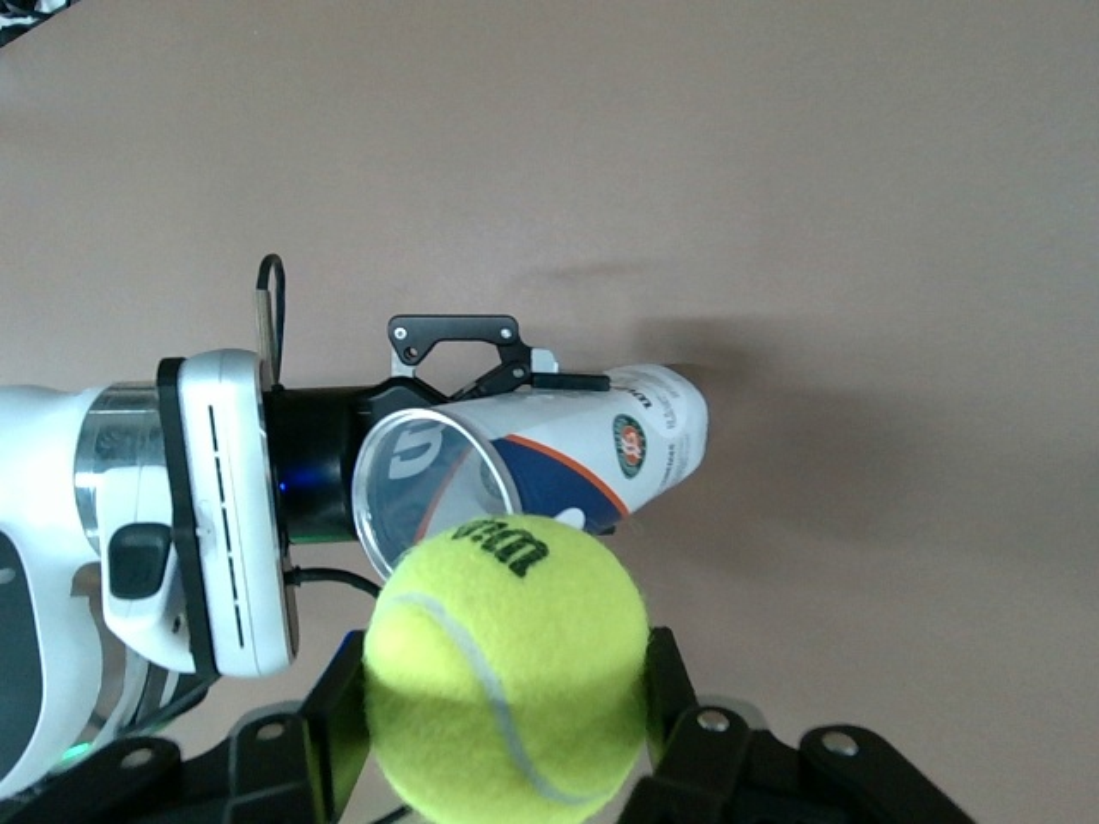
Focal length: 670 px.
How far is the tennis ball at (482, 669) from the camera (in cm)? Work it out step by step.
Real size ≈ 5.4 cm
Edge pixels: (366, 669), (643, 669)
Apparent size = 643 − 366 = 277 px
Depth = focal length × real size / apparent size = 670 × 5.4 / 277 = 13.1 cm
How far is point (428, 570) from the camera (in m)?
0.129
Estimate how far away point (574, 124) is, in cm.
40.7
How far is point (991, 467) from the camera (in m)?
0.317
